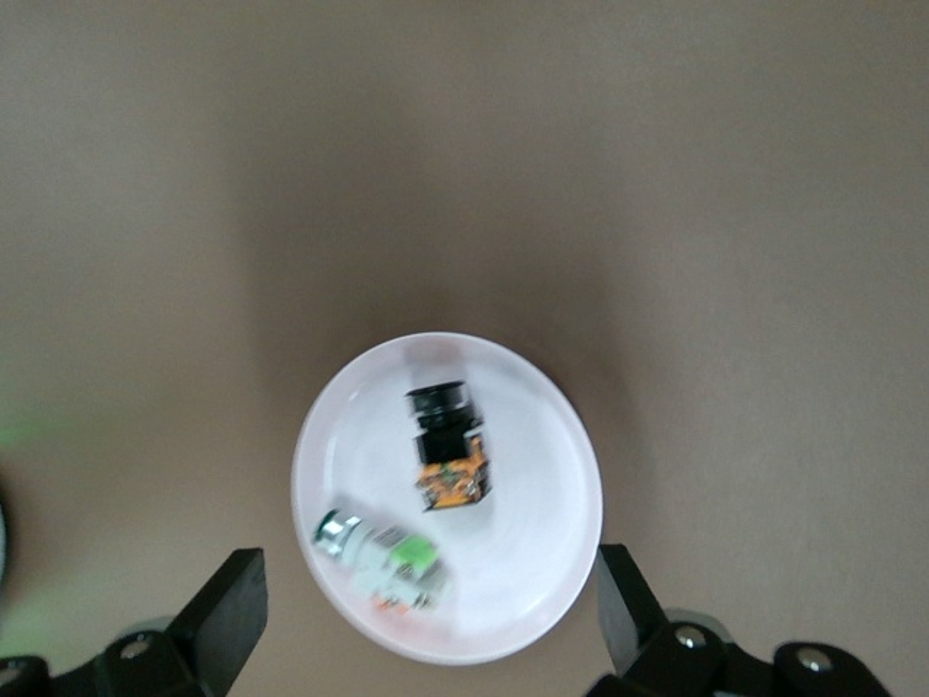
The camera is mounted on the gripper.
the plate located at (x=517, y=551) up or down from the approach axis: down
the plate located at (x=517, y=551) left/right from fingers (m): right by 0.040
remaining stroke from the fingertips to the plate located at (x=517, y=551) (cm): 14.4
